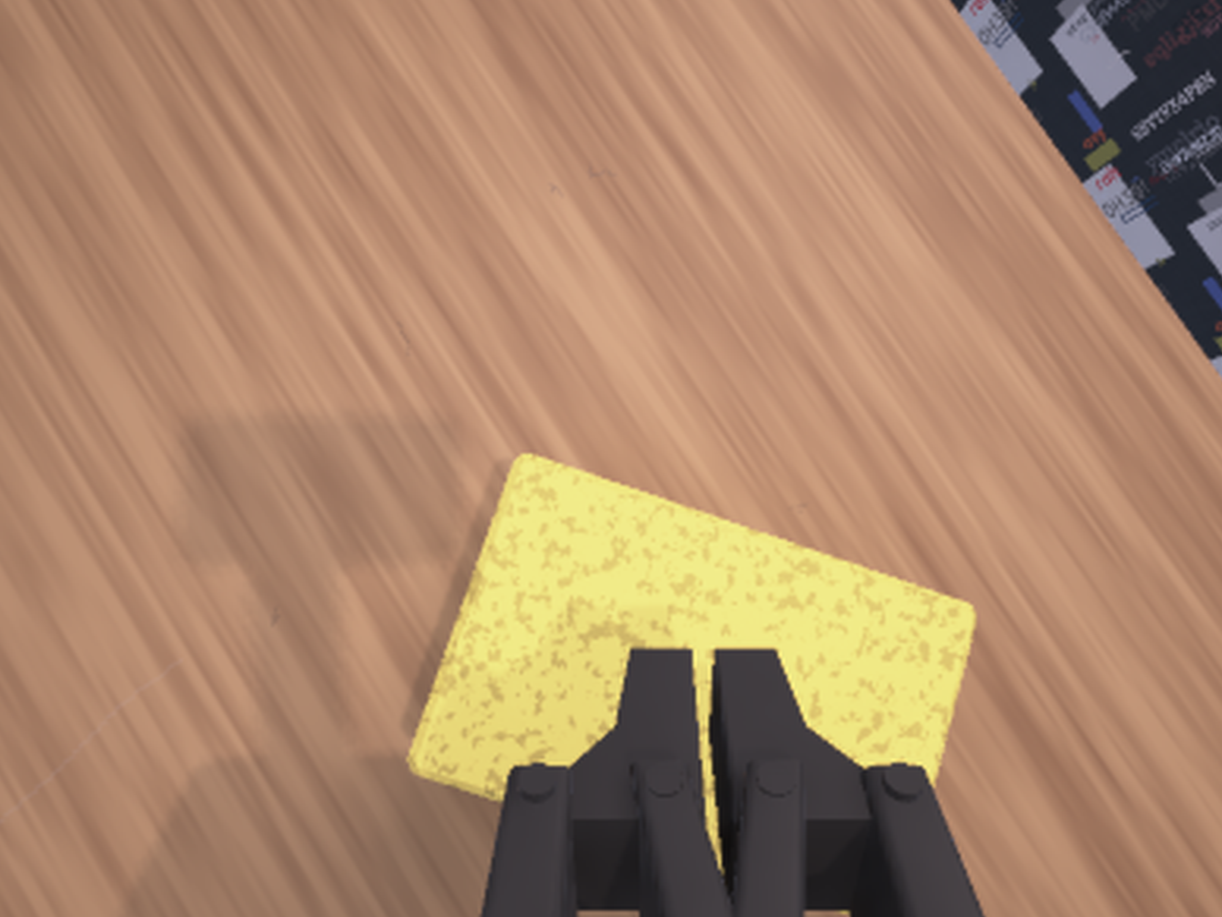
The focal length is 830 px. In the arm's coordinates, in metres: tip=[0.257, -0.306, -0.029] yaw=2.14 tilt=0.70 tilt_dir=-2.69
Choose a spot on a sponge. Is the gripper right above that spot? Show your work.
Sponge: pixel (672, 584)
Where the gripper would land, going straight down: (659, 660)
Offset right in the picture ≈ 0.003 m
Offset up in the picture ≈ 0.016 m
Picture right, in the arm's axes = (cos(yaw), sin(yaw)) = (cos(2.14), sin(2.14)) = (-0.539, 0.842)
Picture up, in the arm's axes = (-sin(yaw), cos(yaw)) = (-0.842, -0.539)
Move = offset right * picture right + offset up * picture up = 0.003 * (-0.539, 0.842) + 0.016 * (-0.842, -0.539) = (-0.015, -0.006) m
New position = tip + move = (0.257, -0.306) + (-0.015, -0.006) = (0.242, -0.312) m
Distance to move = sqrt((-0.015)^2 + (-0.006)^2) = 0.016 m
Lined up (within 0.02 m)? 0.016 < 0.02, so yes
